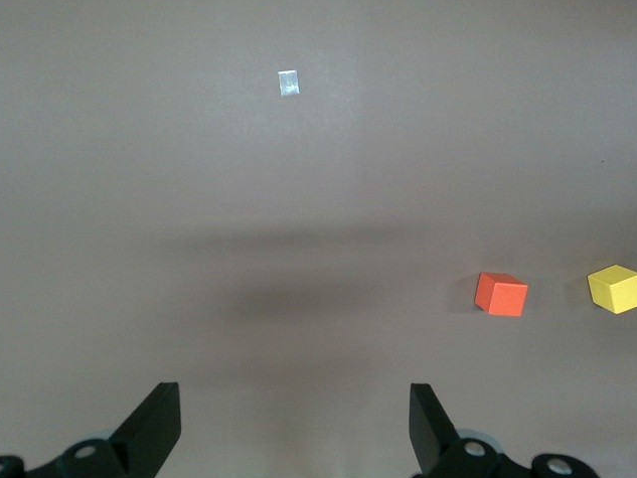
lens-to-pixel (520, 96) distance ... 53.7 cm
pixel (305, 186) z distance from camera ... 54.6 cm
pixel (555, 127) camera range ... 55.0 cm
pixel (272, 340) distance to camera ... 59.3 cm
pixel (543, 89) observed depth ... 53.7 cm
